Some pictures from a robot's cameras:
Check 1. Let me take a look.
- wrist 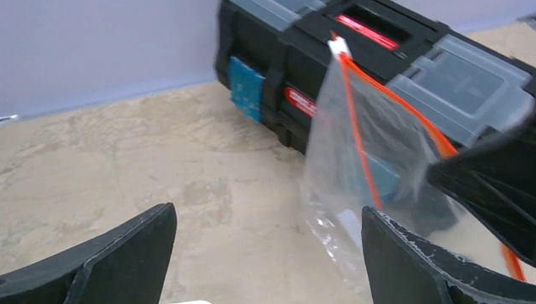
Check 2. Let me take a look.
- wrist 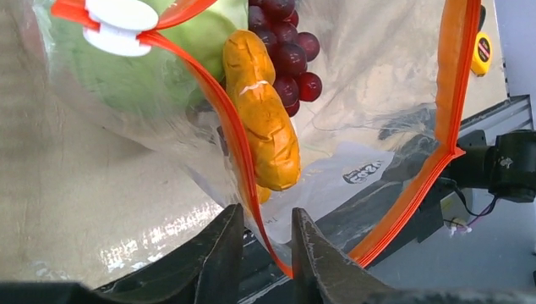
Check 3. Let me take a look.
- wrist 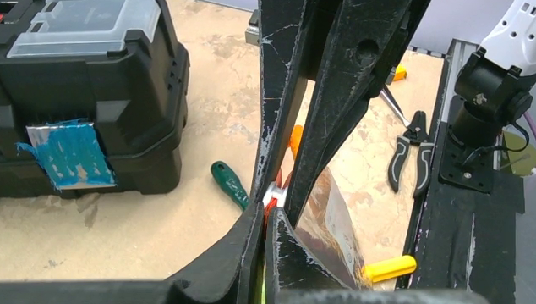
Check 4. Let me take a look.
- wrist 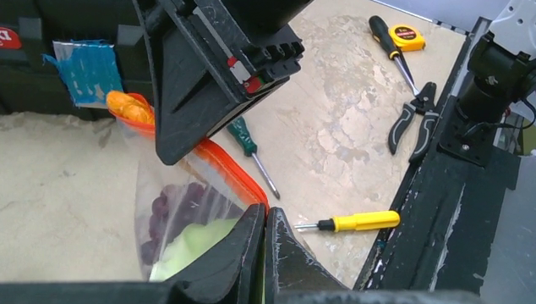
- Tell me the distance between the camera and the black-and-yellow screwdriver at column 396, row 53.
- In camera coordinates, the black-and-yellow screwdriver at column 396, row 53 has a depth of 24.7 inches.
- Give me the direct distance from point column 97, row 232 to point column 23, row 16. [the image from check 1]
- From point column 97, row 232 to point column 23, row 16 it is 13.4 inches.
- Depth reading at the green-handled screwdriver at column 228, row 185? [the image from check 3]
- The green-handled screwdriver at column 228, row 185 has a depth from the camera of 18.7 inches.
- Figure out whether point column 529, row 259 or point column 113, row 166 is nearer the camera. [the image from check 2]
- The nearer to the camera, of point column 113, row 166 and point column 529, row 259, is point column 113, row 166.
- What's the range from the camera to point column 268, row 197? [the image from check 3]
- From the lens, point column 268, row 197 is about 6.0 inches away.
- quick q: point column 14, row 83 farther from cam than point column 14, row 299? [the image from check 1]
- Yes.
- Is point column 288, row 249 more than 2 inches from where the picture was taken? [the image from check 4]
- Yes.
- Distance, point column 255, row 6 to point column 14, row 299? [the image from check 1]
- The distance of point column 255, row 6 from point column 14, row 299 is about 18.7 inches.
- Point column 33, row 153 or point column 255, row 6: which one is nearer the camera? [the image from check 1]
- When point column 33, row 153 and point column 255, row 6 are compared by distance to the camera, the closer is point column 255, row 6.
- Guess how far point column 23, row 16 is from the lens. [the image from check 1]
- Relative to the camera, point column 23, row 16 sits at a depth of 21.9 inches.
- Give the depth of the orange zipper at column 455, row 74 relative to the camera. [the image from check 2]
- Looking through the camera, the orange zipper at column 455, row 74 is about 5.9 inches away.
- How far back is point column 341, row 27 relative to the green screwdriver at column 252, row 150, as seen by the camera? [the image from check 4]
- Taking the green screwdriver at column 252, row 150 as the reference, point column 341, row 27 is farther away by 7.9 inches.
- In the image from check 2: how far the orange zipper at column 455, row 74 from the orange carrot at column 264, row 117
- A straight line from the orange zipper at column 455, row 74 to the orange carrot at column 264, row 117 would be 3.4 inches long.
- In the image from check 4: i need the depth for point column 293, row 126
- Point column 293, row 126 appears at a camera distance of 20.9 inches.
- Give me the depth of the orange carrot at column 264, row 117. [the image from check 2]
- From where the picture was taken, the orange carrot at column 264, row 117 is about 4.7 inches away.
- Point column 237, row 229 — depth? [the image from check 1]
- The distance between the lens and point column 237, row 229 is 20.5 inches.
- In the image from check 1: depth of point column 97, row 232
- Looking through the camera, point column 97, row 232 is about 20.8 inches away.
